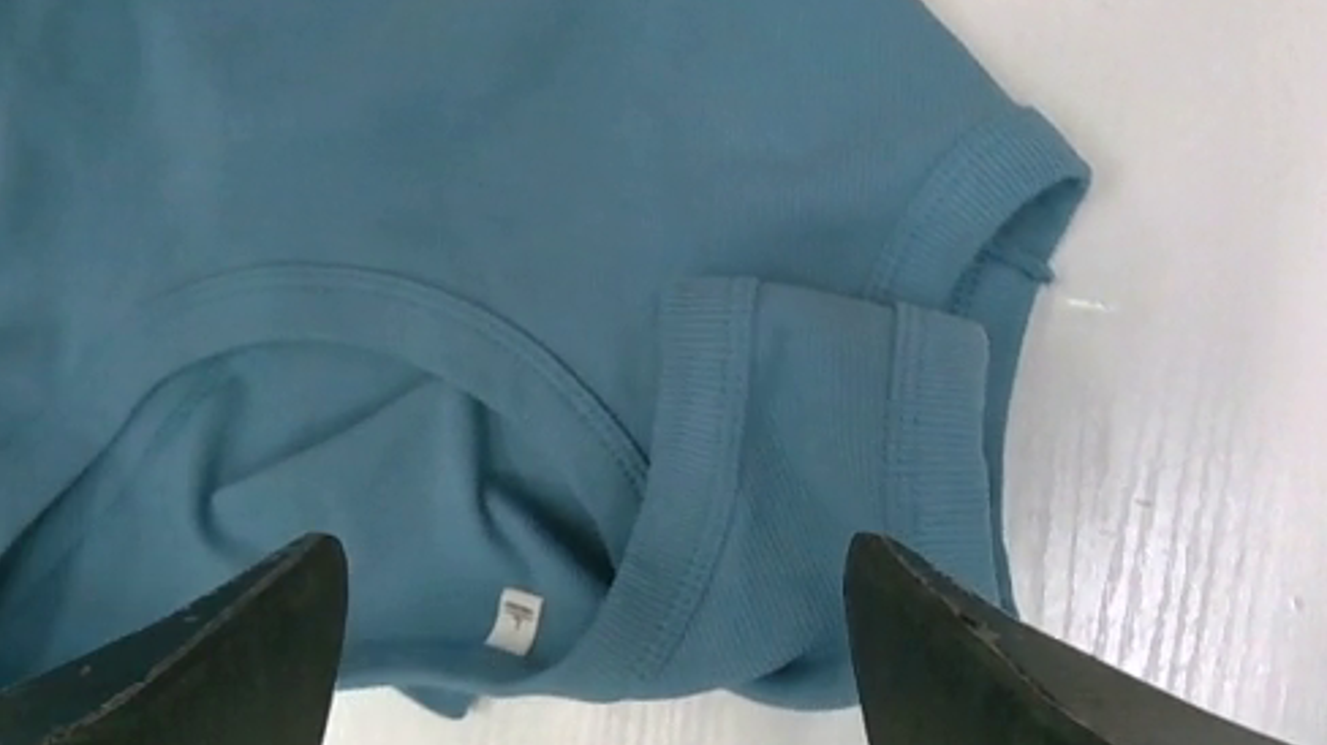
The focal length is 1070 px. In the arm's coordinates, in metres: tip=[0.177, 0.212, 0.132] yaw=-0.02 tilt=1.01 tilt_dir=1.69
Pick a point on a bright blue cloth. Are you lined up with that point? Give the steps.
Bright blue cloth: pixel (556, 235)
Spot straight below the gripper: (683, 549)
Gap right in the picture ~ -0.031 m
Gap up in the picture ~ 0.073 m
Picture right, in the arm's axes = (cos(yaw), sin(yaw)) = (cos(-0.02), sin(-0.02)) = (1.000, -0.020)
Picture up, in the arm's axes = (-sin(yaw), cos(yaw)) = (0.020, 1.000)
Move = gap right * picture right + gap up * picture up = -0.031 * (1.000, -0.020) + 0.073 * (0.020, 1.000) = (-0.030, 0.074) m
New position = tip + move = (0.177, 0.212) + (-0.030, 0.074) = (0.147, 0.286) m
Length of the move = sqrt((-0.030)**2 + 0.074**2) = 0.080 m
Lined up (within 0.02 m)? 0.080 >= 0.02, so no
